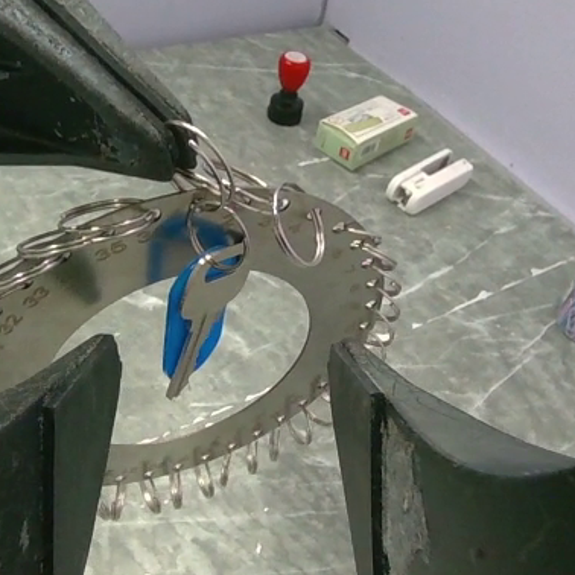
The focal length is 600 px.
(1) Would you say the white stapler is wider than 3.4 cm? (yes/no)
Solution: Yes.
(2) Give me the range from the camera to the blue-headed key near <200, 294>. (Unit: centimeters) Roughly is fine. Tell me briefly.
Solution: It's roughly 16 cm from the lens.
(3) What's the length of the vector from the blue tag near <177, 326> to the white stapler near <437, 177>? (Unit: centimeters) Roughly is fine. Tell me briefly.
Solution: Best guess: 51 cm.
